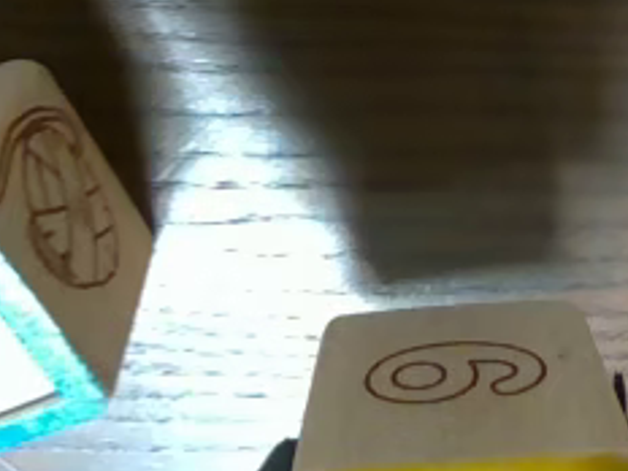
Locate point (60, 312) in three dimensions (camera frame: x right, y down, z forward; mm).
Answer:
(-24, 7, 90)

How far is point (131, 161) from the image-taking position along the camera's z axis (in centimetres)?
11.3

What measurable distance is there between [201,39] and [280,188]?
0.071 ft

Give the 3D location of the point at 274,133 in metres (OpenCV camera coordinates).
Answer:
(-0.004, -0.013, 0.111)

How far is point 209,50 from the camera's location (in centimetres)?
10.5

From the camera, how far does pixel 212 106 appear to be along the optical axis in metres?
0.109

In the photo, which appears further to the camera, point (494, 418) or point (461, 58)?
point (461, 58)

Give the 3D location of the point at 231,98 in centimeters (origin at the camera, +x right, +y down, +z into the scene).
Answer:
(-1.0, -1.7, 10.8)

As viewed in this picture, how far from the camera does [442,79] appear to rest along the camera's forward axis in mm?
106

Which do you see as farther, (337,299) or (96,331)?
(337,299)

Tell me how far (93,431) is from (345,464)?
0.225 feet

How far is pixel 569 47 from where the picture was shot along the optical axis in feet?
0.341

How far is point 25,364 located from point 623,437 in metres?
0.057

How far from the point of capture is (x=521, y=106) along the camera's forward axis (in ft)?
0.355

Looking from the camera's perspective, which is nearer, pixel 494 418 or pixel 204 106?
pixel 494 418

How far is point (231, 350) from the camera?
0.129 metres

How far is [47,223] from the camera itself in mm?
93

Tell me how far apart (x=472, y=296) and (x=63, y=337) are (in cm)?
5.8

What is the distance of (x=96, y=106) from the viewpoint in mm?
109

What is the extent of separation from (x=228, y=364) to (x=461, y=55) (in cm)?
5.6
